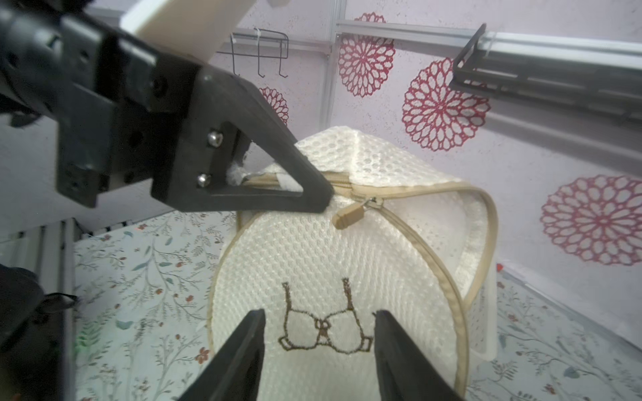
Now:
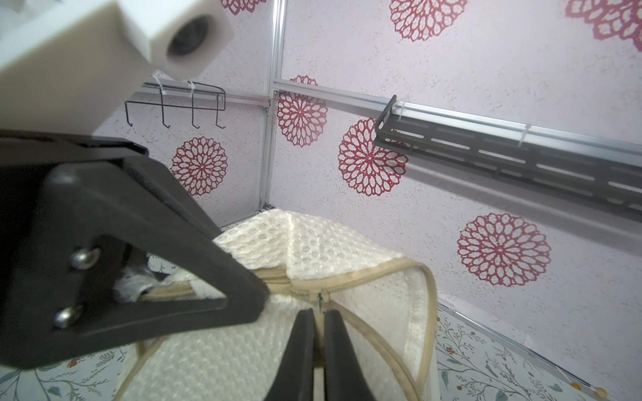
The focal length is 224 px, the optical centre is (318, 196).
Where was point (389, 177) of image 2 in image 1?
[463, 130]
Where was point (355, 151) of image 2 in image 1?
[424, 100]
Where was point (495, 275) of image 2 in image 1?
[589, 249]
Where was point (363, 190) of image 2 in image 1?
[428, 145]
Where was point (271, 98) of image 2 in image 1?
[332, 43]
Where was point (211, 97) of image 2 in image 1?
[275, 44]
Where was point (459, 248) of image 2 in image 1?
[544, 214]
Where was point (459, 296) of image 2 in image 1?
[533, 268]
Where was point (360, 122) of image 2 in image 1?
[433, 64]
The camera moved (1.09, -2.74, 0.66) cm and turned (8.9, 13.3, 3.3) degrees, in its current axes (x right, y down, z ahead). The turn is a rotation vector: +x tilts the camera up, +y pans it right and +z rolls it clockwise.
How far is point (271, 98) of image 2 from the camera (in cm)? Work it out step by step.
Match in image 1: (332, 43)
Lens distortion: small, but non-square pixels can throw off triangulation
Depth by eye ≈ 76.9 cm
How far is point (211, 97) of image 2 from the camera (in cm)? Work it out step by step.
Match in image 1: (275, 44)
Lens distortion: small, but non-square pixels can throw off triangulation
Depth by eye ≈ 59.6 cm
